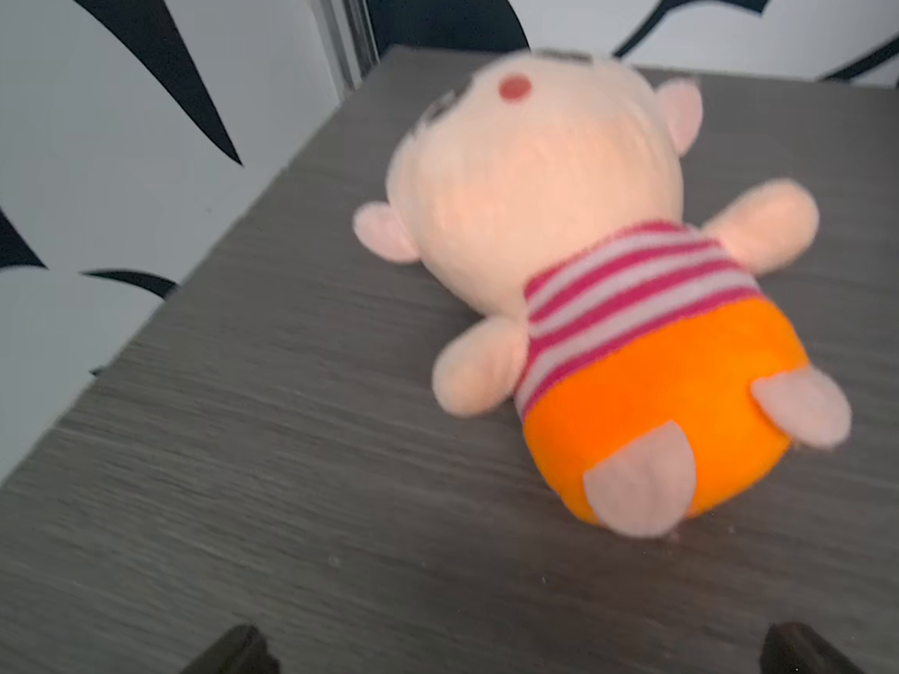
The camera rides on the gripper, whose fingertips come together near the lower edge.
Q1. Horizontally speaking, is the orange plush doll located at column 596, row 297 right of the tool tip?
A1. Yep.

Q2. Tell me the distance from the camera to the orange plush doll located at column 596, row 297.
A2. Approximately 159 millimeters.

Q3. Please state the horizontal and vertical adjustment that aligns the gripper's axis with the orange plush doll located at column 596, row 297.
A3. 28 millimeters to the right and 33 millimeters up.

